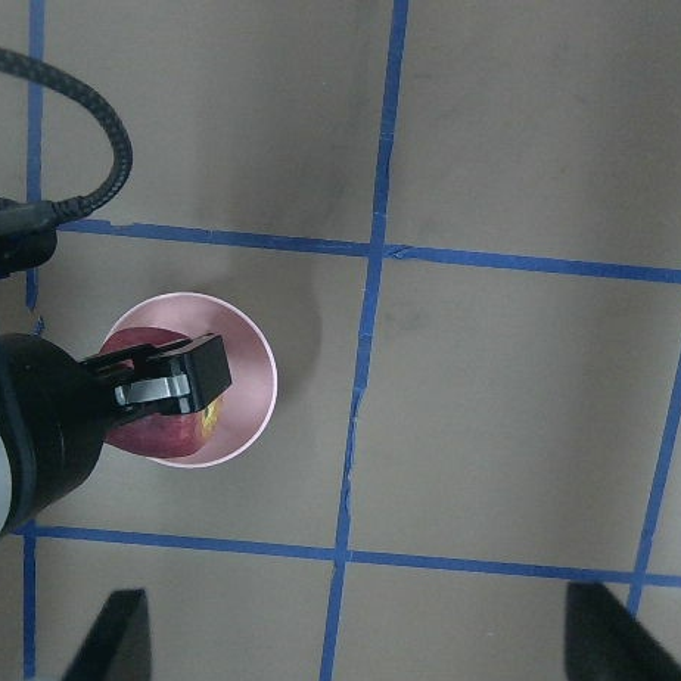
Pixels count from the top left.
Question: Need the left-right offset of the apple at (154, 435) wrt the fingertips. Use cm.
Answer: Left by 9.5 cm.

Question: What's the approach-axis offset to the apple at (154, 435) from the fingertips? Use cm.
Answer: 21.4 cm.

